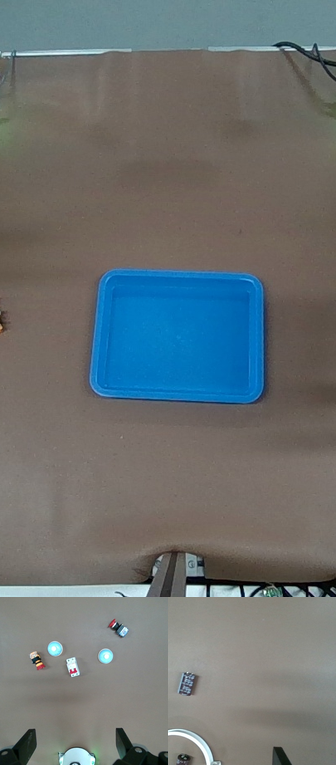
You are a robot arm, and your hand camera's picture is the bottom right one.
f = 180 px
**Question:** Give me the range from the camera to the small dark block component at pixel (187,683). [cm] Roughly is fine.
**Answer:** The small dark block component at pixel (187,683) sits about 37 cm away.

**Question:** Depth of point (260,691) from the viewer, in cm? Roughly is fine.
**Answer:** I'd estimate 41 cm.

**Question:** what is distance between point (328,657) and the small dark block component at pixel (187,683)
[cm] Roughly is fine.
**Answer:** approx 31 cm

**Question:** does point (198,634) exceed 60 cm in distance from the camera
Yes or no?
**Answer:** No

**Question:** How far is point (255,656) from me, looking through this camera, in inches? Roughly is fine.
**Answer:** That's 16 in.

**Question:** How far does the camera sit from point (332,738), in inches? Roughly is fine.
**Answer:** Close to 17 in.

